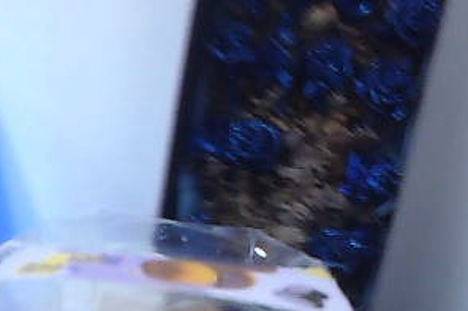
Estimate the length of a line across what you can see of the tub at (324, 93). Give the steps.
Real span ≈ 20.7 cm
Opposite edges: (188, 49), (418, 106)
Apparent span = √((418 − 188)² + (106 − 49)²) = 237 px
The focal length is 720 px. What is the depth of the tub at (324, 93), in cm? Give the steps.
Distance from the camera = focal length × real span / apparent span = 720 × 20.7 / 237 = 62.9 cm
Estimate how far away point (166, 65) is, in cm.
75.9
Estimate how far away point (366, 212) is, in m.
0.647
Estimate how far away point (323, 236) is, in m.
0.648
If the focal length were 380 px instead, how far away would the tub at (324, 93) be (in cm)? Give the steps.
Distance from the camera = focal length × real span / apparent span = 380 × 20.7 / 237 = 33.2 cm
